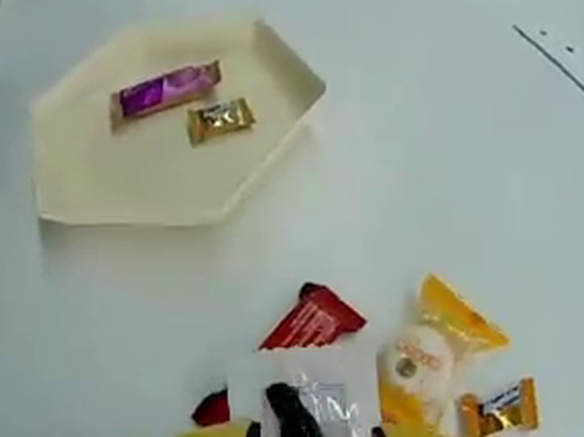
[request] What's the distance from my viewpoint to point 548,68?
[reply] About 34.3 cm.
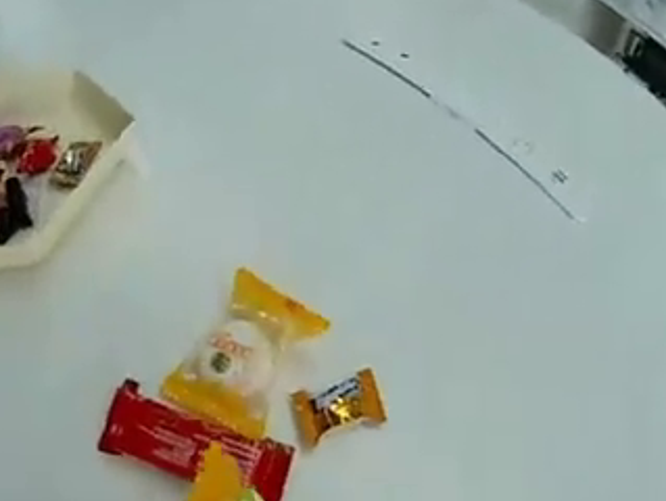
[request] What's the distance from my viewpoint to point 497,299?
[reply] About 25.9 cm.
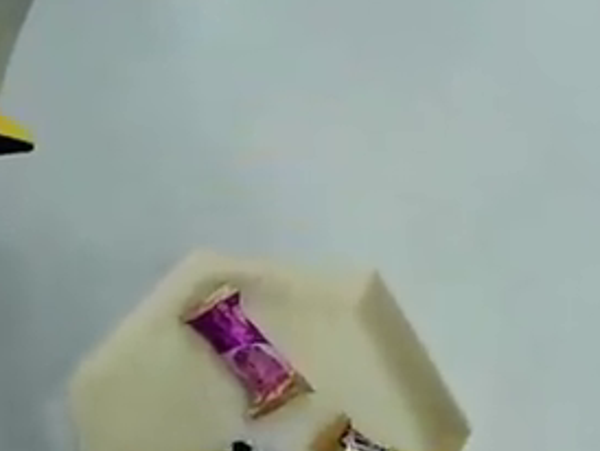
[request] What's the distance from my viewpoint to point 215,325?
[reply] About 26.6 cm.
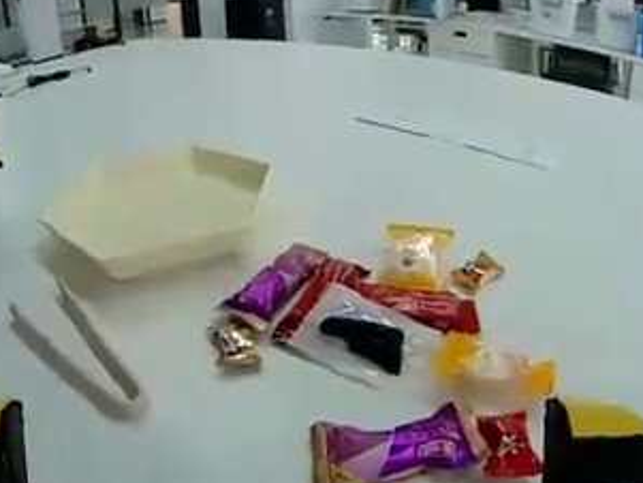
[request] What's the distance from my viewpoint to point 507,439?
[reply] About 19.6 cm.
